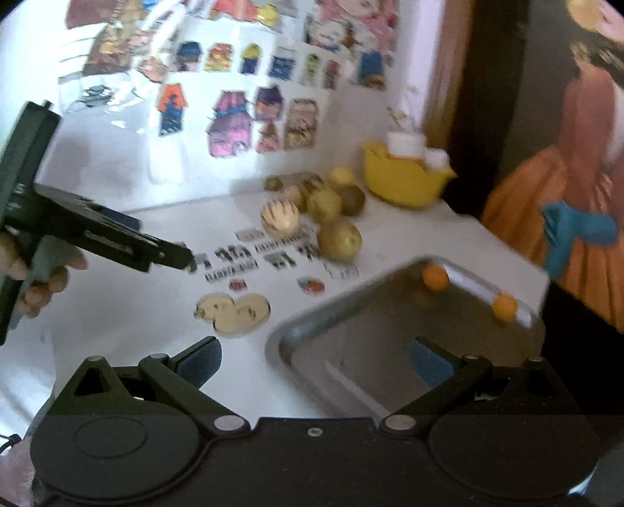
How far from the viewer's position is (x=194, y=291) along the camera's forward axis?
28.2cm

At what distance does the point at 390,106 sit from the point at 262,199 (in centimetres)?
40.9

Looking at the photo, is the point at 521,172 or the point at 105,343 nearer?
the point at 105,343

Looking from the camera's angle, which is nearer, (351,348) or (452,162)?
(351,348)

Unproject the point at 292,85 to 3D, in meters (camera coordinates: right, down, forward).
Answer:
(-0.042, -0.327, 0.443)

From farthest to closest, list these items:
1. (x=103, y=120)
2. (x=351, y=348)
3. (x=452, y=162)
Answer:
(x=452, y=162) → (x=103, y=120) → (x=351, y=348)

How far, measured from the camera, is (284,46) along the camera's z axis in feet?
1.26

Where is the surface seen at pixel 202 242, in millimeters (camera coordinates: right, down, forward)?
(-147, -36, 361)

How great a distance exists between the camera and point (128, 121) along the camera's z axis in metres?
0.31

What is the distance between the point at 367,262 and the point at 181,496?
373 millimetres

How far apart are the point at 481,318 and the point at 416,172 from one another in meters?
0.32

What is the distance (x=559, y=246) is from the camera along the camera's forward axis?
0.63 meters

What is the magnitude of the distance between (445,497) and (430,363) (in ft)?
0.23

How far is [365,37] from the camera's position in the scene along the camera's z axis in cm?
47.0

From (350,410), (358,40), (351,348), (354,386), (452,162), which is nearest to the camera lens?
(350,410)

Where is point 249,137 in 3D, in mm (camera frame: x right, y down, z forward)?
(-112, -222, 448)

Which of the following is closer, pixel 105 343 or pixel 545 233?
pixel 105 343

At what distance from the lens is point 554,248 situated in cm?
64.1

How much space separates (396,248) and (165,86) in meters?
0.42

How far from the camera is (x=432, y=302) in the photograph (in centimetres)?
33.3

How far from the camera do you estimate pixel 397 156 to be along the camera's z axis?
0.56 m

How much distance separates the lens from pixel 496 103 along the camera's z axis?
0.64 m

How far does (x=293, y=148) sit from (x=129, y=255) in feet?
1.42
